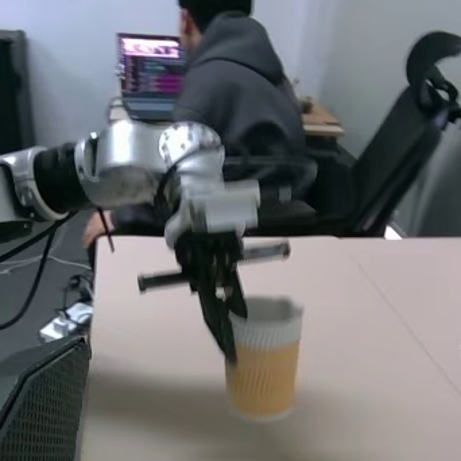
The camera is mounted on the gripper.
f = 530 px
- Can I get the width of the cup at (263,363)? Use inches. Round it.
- Just about 2 inches.
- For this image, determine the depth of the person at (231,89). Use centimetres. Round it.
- That's 122 centimetres.
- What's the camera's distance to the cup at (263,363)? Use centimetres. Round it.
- It's about 42 centimetres away.
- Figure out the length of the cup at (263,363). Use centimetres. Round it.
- It's 10 centimetres long.
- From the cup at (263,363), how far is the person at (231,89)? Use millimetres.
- Somewhere around 956 millimetres.
